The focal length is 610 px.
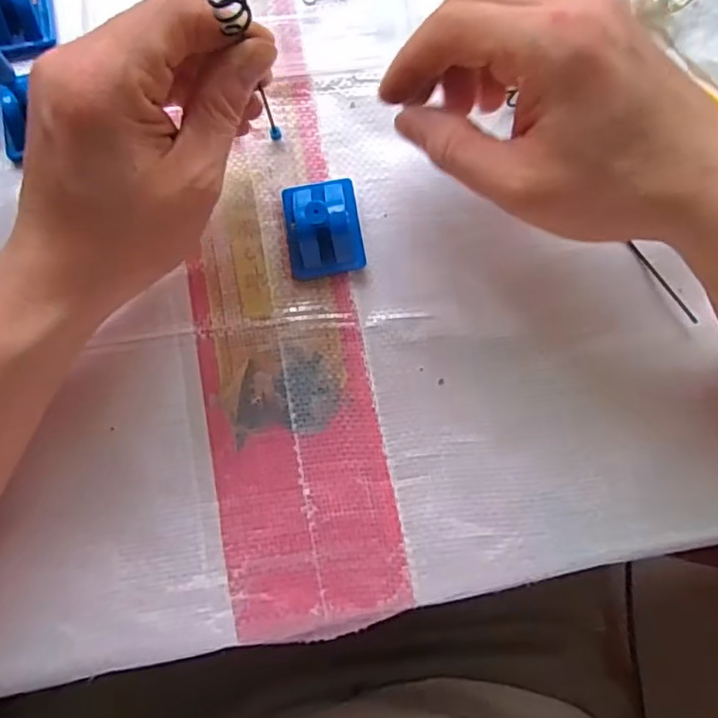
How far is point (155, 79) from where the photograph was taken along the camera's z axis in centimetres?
18.0

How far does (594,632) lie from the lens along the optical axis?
1.637 ft

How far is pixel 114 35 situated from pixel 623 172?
0.17m

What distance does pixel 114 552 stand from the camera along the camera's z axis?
0.27 m

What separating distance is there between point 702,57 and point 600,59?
16.6 cm

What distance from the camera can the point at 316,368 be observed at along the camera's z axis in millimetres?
277

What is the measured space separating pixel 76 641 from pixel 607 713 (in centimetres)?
37.4

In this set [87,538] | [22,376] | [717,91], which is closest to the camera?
[22,376]

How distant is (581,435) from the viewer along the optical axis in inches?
11.23

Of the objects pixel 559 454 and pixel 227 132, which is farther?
pixel 559 454

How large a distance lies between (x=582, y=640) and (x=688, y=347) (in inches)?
11.08

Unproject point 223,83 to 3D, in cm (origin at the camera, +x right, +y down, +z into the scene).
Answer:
(-4.9, -9.9, 20.4)

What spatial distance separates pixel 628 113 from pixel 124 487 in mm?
240

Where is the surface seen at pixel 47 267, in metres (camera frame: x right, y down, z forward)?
(-0.105, -0.031, 0.198)

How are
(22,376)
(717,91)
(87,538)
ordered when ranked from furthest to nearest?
1. (717,91)
2. (87,538)
3. (22,376)

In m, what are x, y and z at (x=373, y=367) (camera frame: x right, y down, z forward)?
(0.006, 0.002, 0.278)

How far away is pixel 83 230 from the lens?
191 mm

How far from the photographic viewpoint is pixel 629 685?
51.6cm

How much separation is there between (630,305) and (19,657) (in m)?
0.30

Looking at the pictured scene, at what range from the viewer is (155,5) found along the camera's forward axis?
0.583 ft

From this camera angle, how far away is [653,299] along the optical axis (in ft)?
0.95

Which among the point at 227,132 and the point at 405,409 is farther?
the point at 405,409
